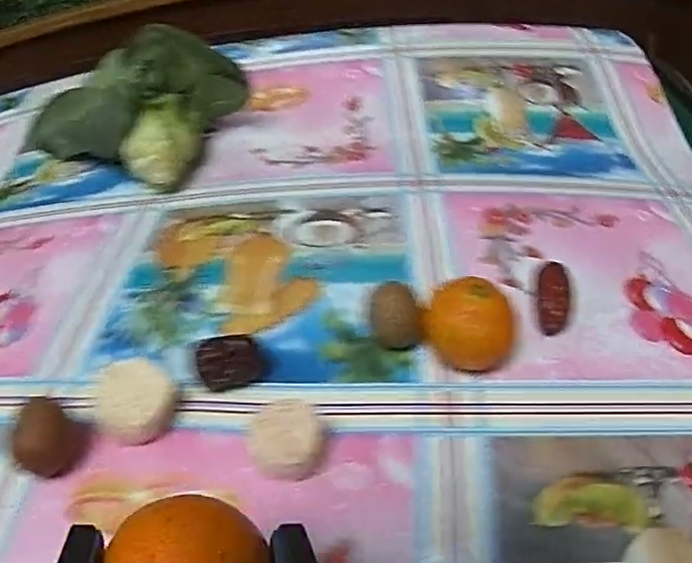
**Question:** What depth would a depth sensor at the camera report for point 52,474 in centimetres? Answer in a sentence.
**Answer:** Point 52,474 appears at a camera distance of 17.2 centimeters.

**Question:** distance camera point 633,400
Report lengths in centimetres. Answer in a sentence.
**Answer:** The camera sees point 633,400 at a depth of 18.9 centimeters.

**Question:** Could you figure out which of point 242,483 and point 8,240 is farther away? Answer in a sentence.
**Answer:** In terms of distance to the camera, between point 242,483 and point 8,240 the larger belongs to point 8,240.

